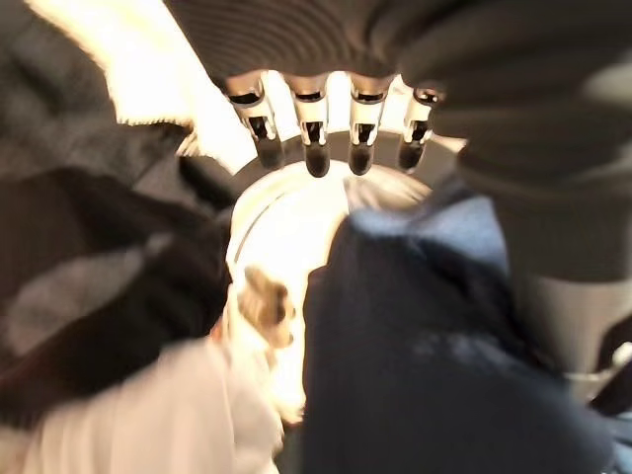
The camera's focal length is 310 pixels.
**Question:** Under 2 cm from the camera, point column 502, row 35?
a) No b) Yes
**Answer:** a

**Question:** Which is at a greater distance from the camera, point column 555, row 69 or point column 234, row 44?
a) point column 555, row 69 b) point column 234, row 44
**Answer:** b

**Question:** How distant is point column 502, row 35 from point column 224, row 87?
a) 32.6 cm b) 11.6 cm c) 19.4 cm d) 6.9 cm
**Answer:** d

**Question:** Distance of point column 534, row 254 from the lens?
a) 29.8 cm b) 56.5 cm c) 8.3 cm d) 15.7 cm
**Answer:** c

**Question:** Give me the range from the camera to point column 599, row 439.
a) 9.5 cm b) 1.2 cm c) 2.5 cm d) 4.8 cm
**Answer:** a

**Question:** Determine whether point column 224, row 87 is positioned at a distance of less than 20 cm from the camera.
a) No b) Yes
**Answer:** b

